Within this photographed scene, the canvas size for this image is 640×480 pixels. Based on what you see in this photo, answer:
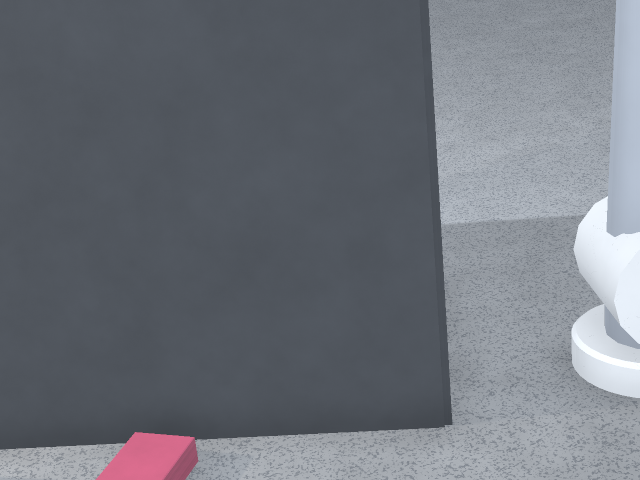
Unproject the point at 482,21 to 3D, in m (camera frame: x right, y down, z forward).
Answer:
(0.375, -0.504, 2.543)

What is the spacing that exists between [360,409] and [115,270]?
23.2 cm

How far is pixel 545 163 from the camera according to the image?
5.044 ft

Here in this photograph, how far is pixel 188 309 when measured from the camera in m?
0.89

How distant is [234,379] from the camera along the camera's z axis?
35.90 inches

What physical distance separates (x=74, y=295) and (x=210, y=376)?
0.13m

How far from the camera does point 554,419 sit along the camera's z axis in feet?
2.99

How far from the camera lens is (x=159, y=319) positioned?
896 mm

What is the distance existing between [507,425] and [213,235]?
0.29 metres

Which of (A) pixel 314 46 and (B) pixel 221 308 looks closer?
(A) pixel 314 46

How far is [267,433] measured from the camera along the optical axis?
929 millimetres

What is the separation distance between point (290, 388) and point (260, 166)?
0.634 feet

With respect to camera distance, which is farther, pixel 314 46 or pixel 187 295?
pixel 187 295

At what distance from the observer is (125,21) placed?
31.79 inches

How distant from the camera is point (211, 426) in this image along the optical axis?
3.051 feet

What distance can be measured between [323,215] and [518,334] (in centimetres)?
30.1

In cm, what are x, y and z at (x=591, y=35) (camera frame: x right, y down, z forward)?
(56.5, -42.5, 229.1)

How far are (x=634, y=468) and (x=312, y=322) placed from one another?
0.27 m

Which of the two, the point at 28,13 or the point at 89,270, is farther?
the point at 89,270

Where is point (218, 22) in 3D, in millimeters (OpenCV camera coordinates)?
(-74, -159, 804)

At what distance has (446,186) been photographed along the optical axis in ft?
4.87
